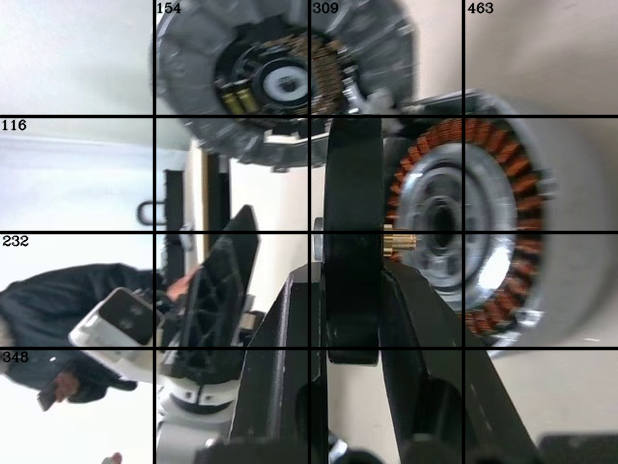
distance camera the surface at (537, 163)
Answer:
11.3 centimetres.
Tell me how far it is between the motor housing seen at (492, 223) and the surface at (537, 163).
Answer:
2.4 centimetres.
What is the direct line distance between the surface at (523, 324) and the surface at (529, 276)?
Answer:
1.6 centimetres.
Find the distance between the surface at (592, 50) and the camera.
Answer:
12.3 centimetres.
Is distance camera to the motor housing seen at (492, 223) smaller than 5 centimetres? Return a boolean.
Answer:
False
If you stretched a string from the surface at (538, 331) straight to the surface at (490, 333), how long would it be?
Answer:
1.5 centimetres.
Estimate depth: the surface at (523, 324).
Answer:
12.1 centimetres.
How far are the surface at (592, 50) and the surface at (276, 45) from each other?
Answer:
10.3 centimetres.
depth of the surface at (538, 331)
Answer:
12.5 centimetres.
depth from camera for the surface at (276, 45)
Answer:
12.2 centimetres.
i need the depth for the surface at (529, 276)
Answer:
11.7 centimetres.
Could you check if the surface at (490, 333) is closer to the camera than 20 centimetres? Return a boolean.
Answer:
True
